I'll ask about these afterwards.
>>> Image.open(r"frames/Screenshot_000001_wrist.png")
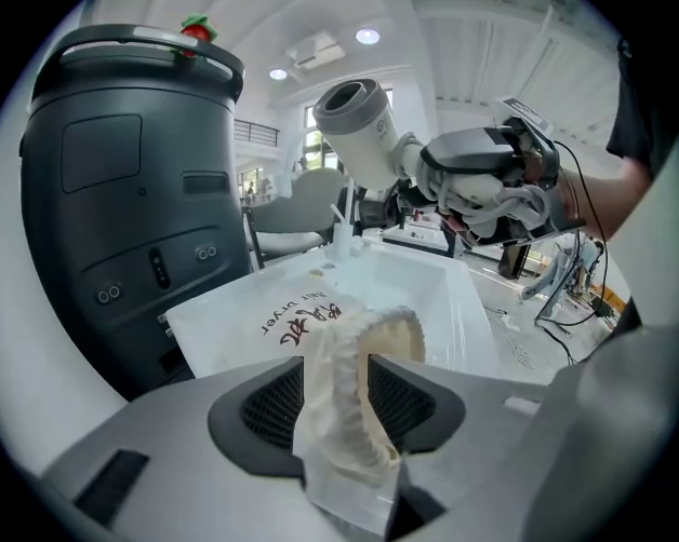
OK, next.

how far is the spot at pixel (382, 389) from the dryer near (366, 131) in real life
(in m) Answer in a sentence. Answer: The dryer near (366, 131) and the spot at pixel (382, 389) sit about 0.207 m from each other.
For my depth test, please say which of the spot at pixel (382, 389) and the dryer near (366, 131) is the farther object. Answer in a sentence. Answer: Checking the spot at pixel (382, 389) against the dryer near (366, 131), the farther from the camera turns out to be the dryer near (366, 131).
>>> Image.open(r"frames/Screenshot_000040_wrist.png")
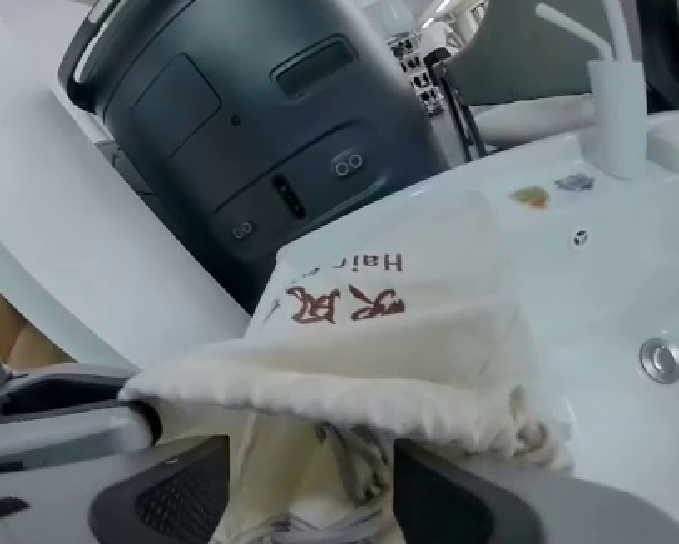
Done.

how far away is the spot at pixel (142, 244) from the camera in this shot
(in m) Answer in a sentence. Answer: The spot at pixel (142, 244) lies at roughly 0.359 m from the camera.
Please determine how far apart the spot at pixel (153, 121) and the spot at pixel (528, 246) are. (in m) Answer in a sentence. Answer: The spot at pixel (528, 246) lies at a distance from the spot at pixel (153, 121) of about 0.577 m.
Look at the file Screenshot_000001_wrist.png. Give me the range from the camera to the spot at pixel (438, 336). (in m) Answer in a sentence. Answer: Seen from the camera, the spot at pixel (438, 336) lies at a depth of 0.267 m.
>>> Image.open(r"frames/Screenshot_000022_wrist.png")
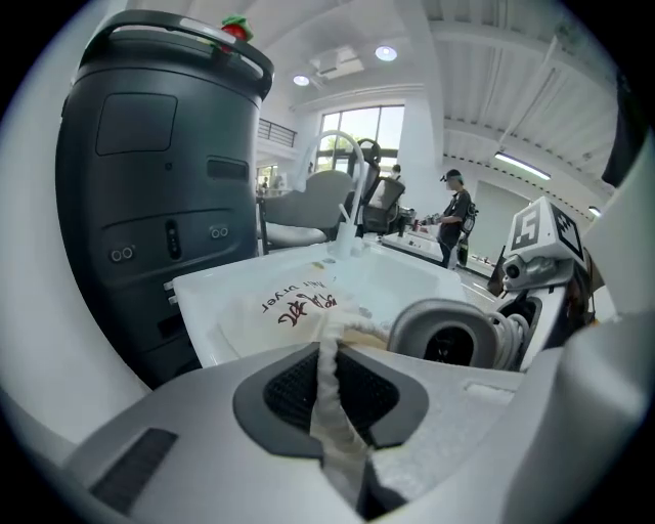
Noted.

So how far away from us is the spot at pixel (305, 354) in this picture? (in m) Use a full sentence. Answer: The distance from the camera to the spot at pixel (305, 354) comes out to 0.086 m.
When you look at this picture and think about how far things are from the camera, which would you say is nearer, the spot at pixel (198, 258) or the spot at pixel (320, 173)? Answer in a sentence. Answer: Looking at the spot at pixel (198, 258) and the spot at pixel (320, 173), what sits nearer the lens is the spot at pixel (198, 258).
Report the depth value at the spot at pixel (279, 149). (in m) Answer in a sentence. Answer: The distance from the camera to the spot at pixel (279, 149) is 5.432 m.
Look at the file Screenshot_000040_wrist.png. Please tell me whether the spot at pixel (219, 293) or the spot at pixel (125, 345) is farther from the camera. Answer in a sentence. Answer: Given the spot at pixel (219, 293) and the spot at pixel (125, 345), the farther one from the lens is the spot at pixel (219, 293).
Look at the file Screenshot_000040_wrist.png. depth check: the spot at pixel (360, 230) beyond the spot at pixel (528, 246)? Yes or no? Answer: Yes.
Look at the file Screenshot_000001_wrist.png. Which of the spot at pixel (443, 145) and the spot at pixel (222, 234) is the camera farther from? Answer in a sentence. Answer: Between the spot at pixel (443, 145) and the spot at pixel (222, 234), the one lying at greater depth is the spot at pixel (222, 234).
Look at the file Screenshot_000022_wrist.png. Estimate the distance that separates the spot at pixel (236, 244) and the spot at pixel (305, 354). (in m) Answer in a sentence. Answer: The direct distance between the spot at pixel (236, 244) and the spot at pixel (305, 354) works out to 0.426 m.
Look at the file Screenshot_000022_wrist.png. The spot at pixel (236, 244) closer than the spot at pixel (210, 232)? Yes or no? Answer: No.
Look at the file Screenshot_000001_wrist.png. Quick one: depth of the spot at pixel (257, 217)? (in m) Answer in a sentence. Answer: The spot at pixel (257, 217) is at a depth of 0.623 m.
